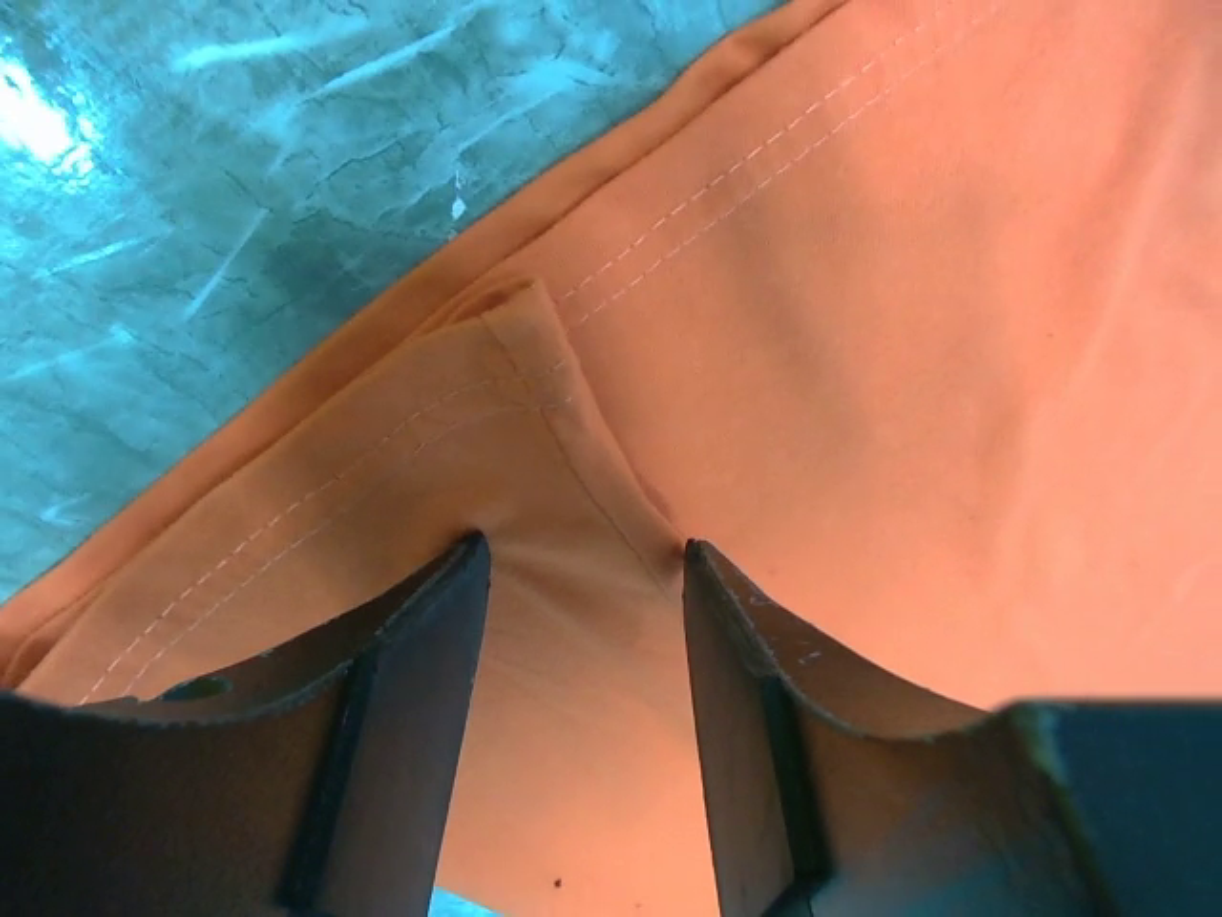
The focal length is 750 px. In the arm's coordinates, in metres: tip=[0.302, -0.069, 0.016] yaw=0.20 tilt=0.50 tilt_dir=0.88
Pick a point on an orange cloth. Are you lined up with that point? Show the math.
Orange cloth: pixel (863, 319)
Spot straight below the gripper: (565, 530)
Error right in the picture ≈ 0.067 m
Error up in the picture ≈ 0.037 m
Picture right, in the arm's axes = (cos(yaw), sin(yaw)) = (cos(0.20), sin(0.20)) = (0.980, 0.199)
Picture up, in the arm's axes = (-sin(yaw), cos(yaw)) = (-0.199, 0.980)
Move = error right × picture right + error up × picture up = 0.067 × (0.980, 0.199) + 0.037 × (-0.199, 0.980) = (0.058, 0.050) m
Target = tip + move = (0.302, -0.069) + (0.058, 0.050) = (0.360, -0.019) m
Length of the move = √(0.058² + 0.050²) = 0.077 m
Lined up (within 0.02 m)? 0.077 ≥ 0.02, so no
